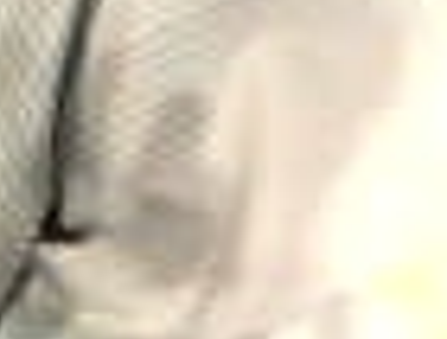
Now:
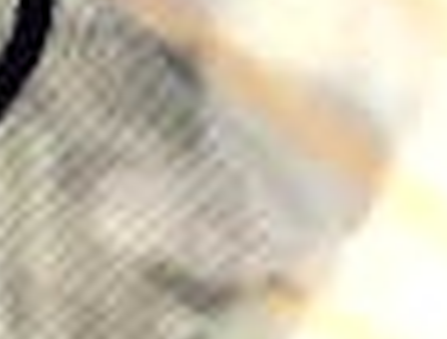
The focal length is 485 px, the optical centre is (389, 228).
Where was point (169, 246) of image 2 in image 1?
out of view
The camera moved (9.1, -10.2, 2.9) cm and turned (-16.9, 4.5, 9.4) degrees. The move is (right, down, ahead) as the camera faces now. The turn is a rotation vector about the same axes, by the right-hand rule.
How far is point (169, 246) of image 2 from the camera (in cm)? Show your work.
Match in image 1: out of view, so can't triangulate
Estimated depth ≈ 16.3 cm
